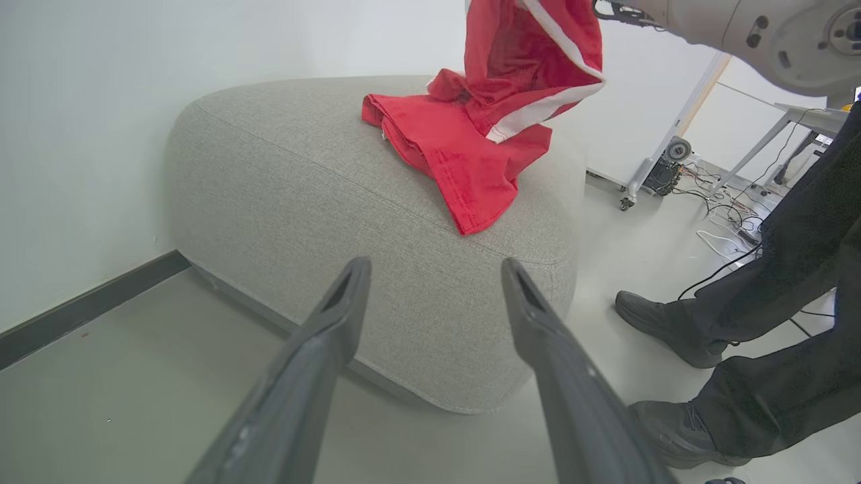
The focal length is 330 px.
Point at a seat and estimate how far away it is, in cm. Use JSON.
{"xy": [302, 175], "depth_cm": 36.9}
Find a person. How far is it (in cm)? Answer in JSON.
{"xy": [672, 322], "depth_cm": 80.7}
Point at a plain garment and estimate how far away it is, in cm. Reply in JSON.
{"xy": [465, 168], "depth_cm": 34.5}
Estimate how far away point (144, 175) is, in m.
0.465
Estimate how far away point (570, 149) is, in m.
0.712
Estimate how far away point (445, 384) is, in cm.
40.7
